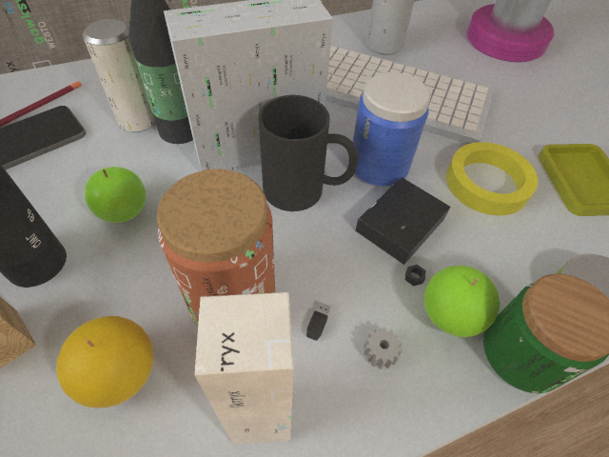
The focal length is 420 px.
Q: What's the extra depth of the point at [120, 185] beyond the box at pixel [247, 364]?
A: 24.2 centimetres
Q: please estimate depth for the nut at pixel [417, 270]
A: 45.6 centimetres
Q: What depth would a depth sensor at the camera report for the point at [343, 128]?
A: 60.0 centimetres
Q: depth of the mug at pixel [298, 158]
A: 43.6 centimetres
